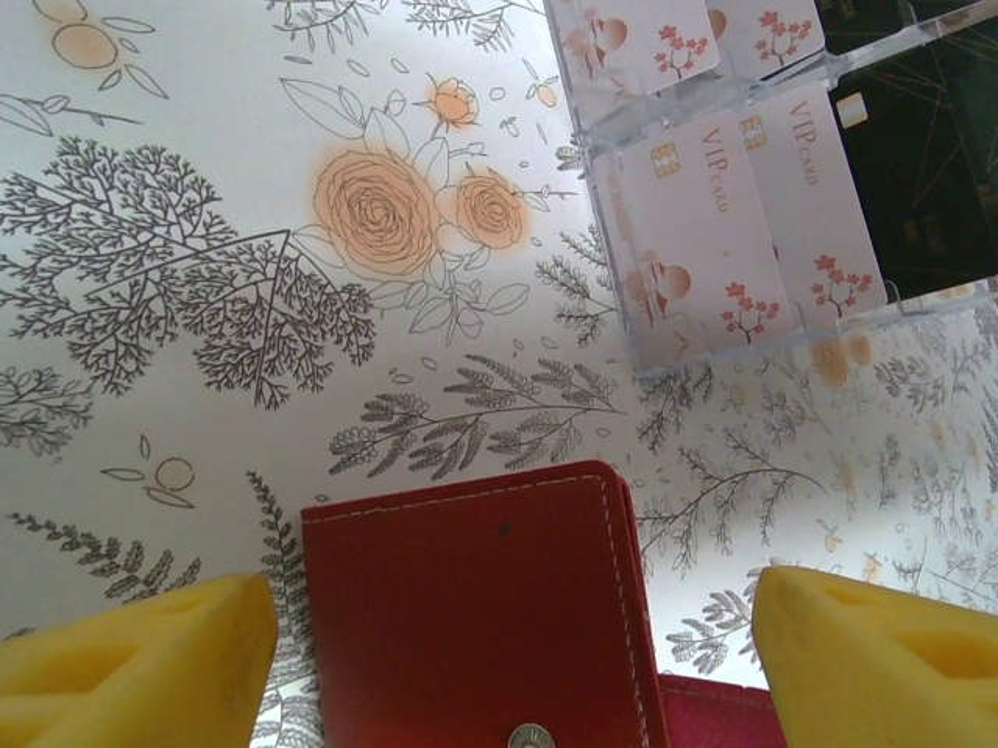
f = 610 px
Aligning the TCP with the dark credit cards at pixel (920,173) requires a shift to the right.
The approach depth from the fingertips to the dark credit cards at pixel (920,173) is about 6.1 in.
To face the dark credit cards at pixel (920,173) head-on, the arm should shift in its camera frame up.
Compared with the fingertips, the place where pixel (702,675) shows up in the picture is lower.
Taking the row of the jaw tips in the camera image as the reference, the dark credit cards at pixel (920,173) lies above it.
